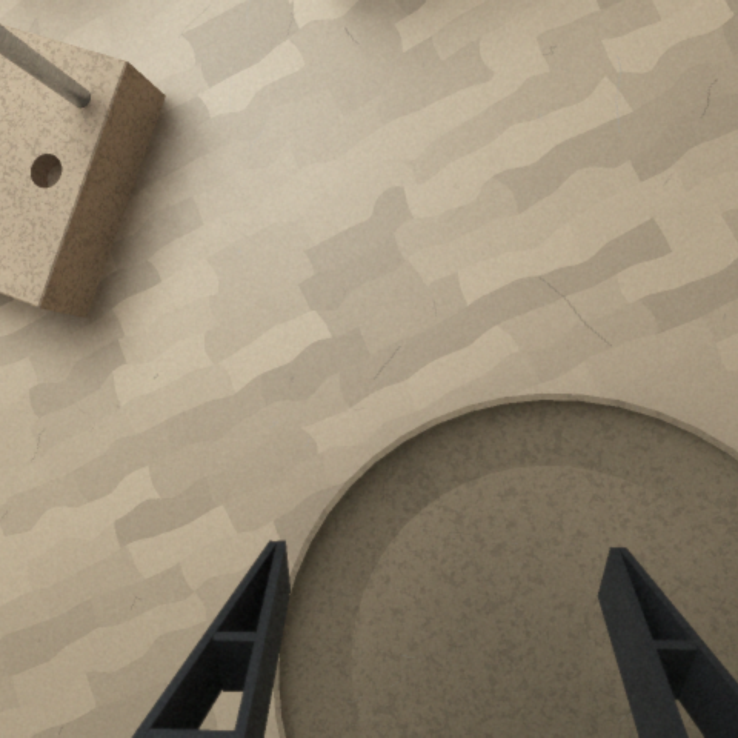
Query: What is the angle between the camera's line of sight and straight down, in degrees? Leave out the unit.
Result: 13
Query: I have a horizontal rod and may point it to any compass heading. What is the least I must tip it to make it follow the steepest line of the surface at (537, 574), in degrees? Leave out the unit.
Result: 0
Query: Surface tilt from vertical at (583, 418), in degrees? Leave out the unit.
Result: 60
